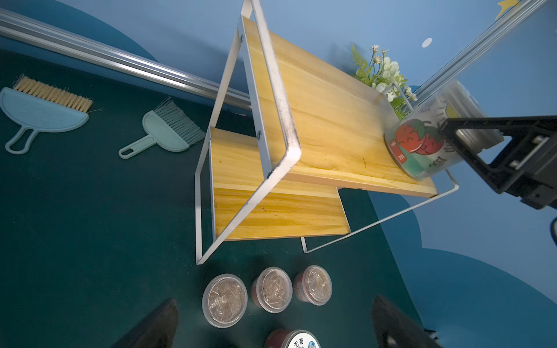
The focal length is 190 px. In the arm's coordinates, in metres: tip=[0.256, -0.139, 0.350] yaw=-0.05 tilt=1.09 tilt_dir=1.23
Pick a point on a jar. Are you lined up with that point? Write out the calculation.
Jar: pixel (271, 286)
Going straight down, the gripper lands at: (182, 310)
Gap right in the picture ≈ 0.149 m
Gap up in the picture ≈ 0.038 m
Picture right, in the arm's axes = (cos(yaw), sin(yaw)) = (cos(-0.05), sin(-0.05)) = (0.999, -0.050)
Picture up, in the arm's axes = (-sin(yaw), cos(yaw)) = (0.050, 0.999)
Move = gap right * picture right + gap up * picture up = 0.149 * (0.999, -0.050) + 0.038 * (0.050, 0.999) = (0.151, 0.031) m
Target = tip + move = (0.256, -0.139) + (0.151, 0.031) = (0.407, -0.108) m
Length of the move = sqrt(0.151^2 + 0.031^2) = 0.154 m
Lined up (within 0.02 m)? 0.154 >= 0.02, so no
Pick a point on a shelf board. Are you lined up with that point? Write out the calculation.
Shelf board: pixel (343, 115)
Going straight down, the gripper lands at: (182, 310)
Gap right in the picture ≈ 0.098 m
Gap up in the picture ≈ 0.186 m
Picture right, in the arm's axes = (cos(yaw), sin(yaw)) = (cos(-0.05), sin(-0.05)) = (0.999, -0.050)
Picture up, in the arm's axes = (-sin(yaw), cos(yaw)) = (0.050, 0.999)
Move = gap right * picture right + gap up * picture up = 0.098 * (0.999, -0.050) + 0.186 * (0.050, 0.999) = (0.107, 0.181) m
Target = tip + move = (0.256, -0.139) + (0.107, 0.181) = (0.363, 0.042) m
Length of the move = sqrt(0.107^2 + 0.181^2) = 0.210 m
Lined up (within 0.02 m)? 0.210 >= 0.02, so no
